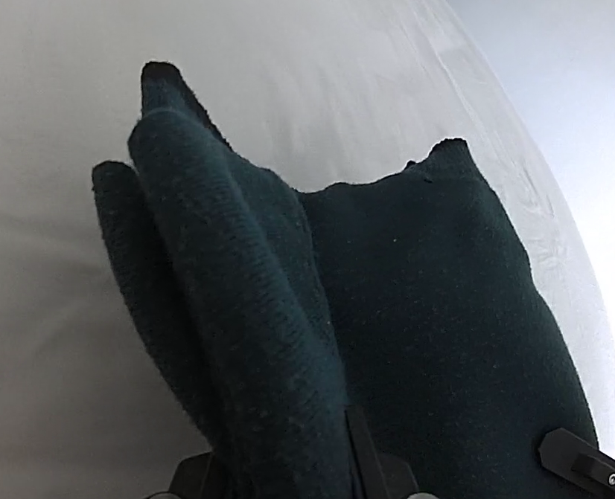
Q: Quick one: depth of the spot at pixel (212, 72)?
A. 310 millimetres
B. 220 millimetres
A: A
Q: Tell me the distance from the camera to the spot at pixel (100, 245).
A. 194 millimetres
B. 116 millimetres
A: A
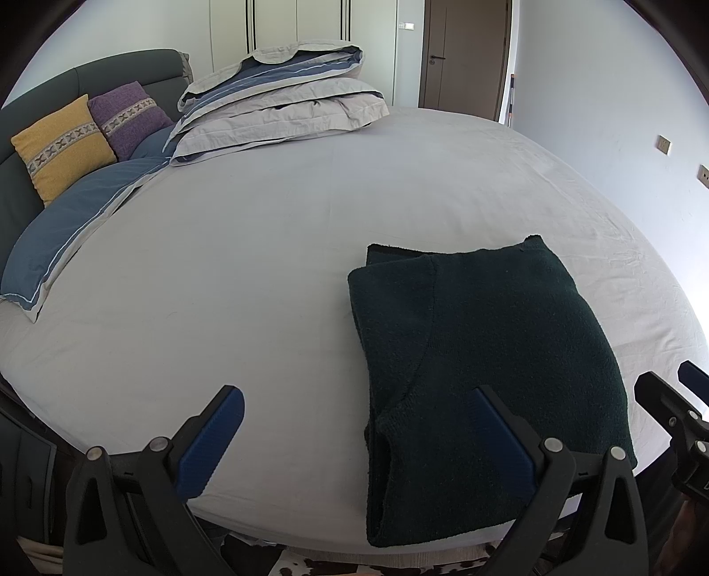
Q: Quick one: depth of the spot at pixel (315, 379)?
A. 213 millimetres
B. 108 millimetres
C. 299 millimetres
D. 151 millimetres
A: A
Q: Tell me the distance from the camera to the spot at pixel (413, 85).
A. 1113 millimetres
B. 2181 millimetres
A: B
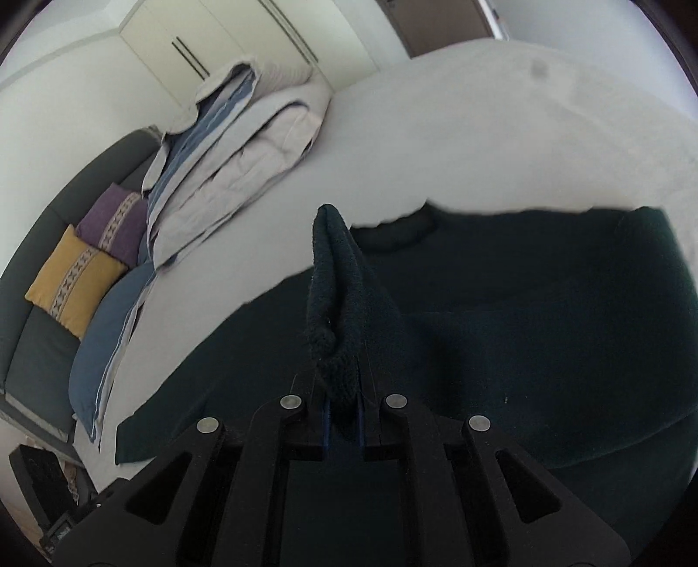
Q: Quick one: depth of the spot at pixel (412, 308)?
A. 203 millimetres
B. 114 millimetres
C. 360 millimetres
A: A
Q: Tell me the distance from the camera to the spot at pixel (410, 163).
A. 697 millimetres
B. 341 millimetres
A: B
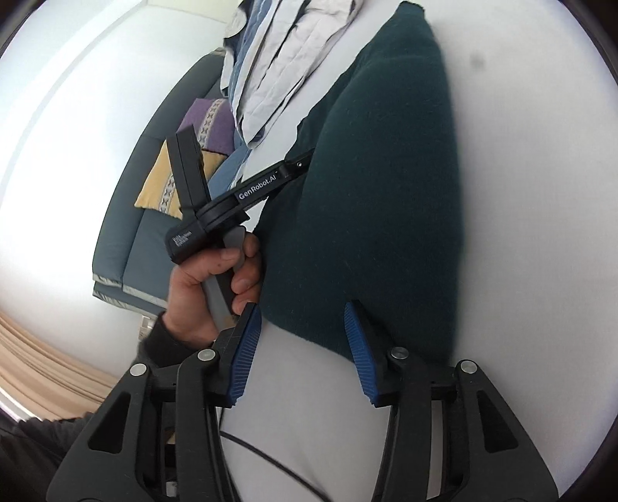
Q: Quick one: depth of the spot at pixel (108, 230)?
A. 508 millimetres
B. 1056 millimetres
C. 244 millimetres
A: B
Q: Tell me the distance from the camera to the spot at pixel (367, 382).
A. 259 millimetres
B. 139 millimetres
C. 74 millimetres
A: C
